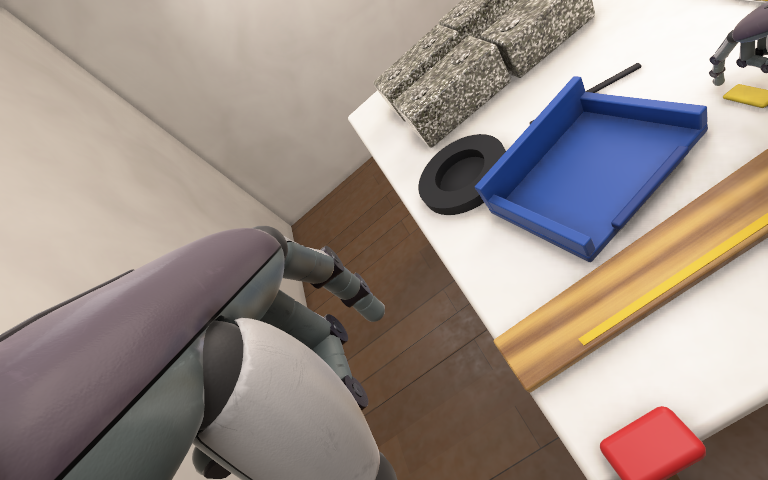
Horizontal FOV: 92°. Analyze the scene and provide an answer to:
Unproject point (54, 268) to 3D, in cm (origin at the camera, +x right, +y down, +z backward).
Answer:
(-93.3, 8.1, -105.5)

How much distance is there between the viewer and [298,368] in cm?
8.2

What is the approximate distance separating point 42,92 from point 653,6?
2075mm

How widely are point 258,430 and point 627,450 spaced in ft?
1.588

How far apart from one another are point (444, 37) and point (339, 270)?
1.051 meters

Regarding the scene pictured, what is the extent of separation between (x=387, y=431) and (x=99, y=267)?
115.1cm

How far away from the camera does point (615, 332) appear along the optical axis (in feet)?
1.613

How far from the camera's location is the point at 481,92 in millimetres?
923

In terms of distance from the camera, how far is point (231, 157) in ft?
7.687

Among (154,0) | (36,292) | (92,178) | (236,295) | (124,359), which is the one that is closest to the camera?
(124,359)

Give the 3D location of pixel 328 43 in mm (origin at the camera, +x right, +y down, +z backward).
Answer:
(-317, -1123, -2130)

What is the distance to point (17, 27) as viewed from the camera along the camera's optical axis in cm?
164.7

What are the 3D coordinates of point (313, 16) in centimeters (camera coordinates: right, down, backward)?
(-38.4, -121.8, -203.0)

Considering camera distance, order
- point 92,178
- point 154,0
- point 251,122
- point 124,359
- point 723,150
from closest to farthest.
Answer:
1. point 124,359
2. point 723,150
3. point 92,178
4. point 154,0
5. point 251,122

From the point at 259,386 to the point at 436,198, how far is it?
0.771 meters

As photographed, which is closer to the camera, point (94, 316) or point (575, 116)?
point (94, 316)

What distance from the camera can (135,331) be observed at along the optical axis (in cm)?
6.4

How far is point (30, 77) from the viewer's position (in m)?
1.501

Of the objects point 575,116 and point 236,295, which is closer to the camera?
point 236,295

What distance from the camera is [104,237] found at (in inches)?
50.13

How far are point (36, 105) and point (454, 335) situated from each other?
1844mm

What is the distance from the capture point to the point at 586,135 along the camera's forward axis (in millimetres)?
689

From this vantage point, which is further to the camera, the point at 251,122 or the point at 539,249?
the point at 251,122
